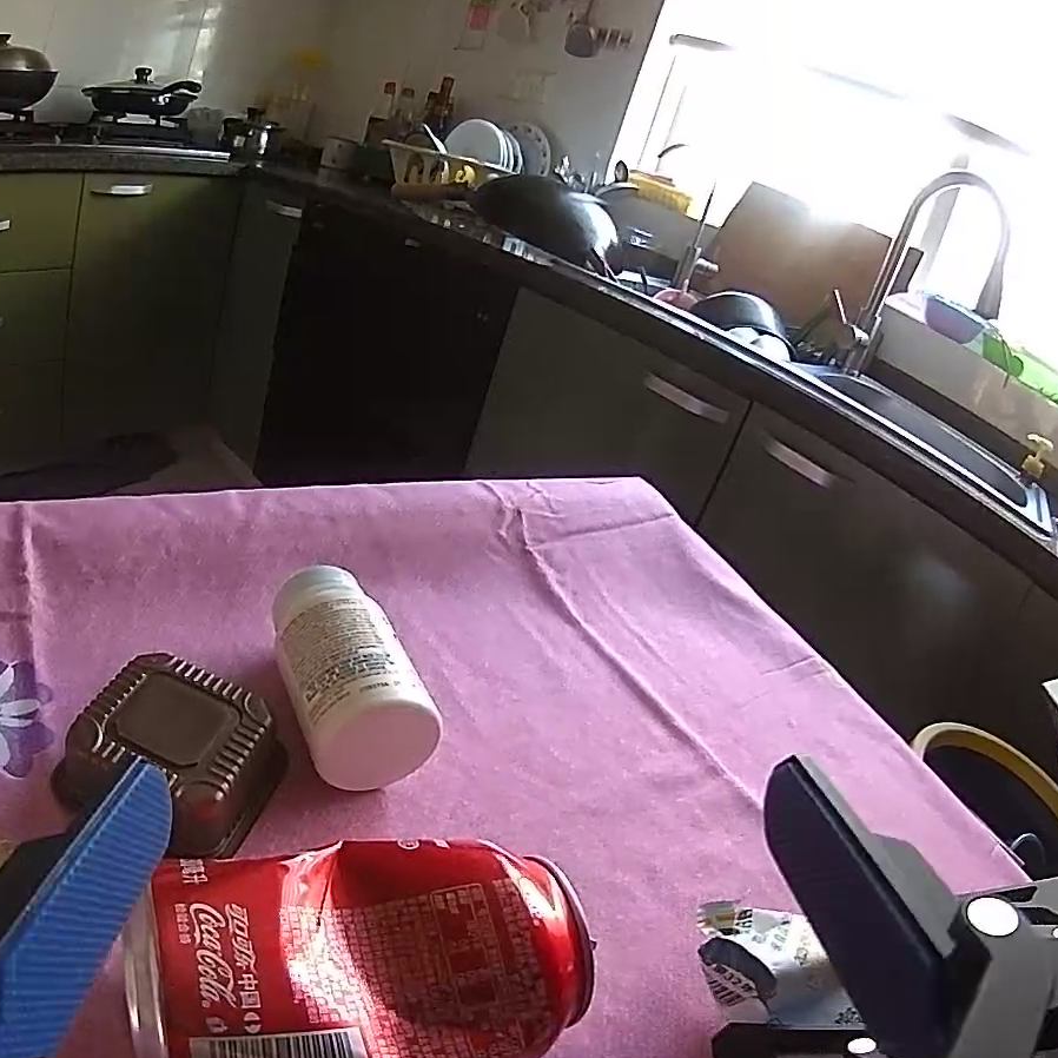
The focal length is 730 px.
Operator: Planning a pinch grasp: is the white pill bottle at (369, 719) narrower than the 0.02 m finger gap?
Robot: Nope.
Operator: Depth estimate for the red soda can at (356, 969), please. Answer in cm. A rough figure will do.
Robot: 15 cm.
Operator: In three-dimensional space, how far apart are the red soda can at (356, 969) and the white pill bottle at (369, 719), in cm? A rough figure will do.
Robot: 10 cm.
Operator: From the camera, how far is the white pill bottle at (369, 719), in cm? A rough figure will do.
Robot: 23 cm.
